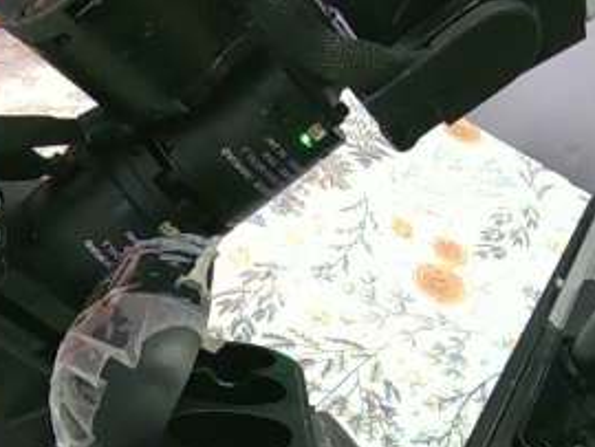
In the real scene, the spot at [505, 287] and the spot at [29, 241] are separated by 41.5 centimeters, point to point.
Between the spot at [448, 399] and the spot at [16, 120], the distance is 32.6 centimeters.
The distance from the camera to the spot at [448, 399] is 51.5 centimeters.
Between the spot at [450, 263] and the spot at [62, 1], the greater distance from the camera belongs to the spot at [450, 263].
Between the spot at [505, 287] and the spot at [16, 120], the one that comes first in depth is the spot at [16, 120].
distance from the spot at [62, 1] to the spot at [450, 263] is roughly 44.4 centimeters
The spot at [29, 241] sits 28.1 centimeters from the camera.
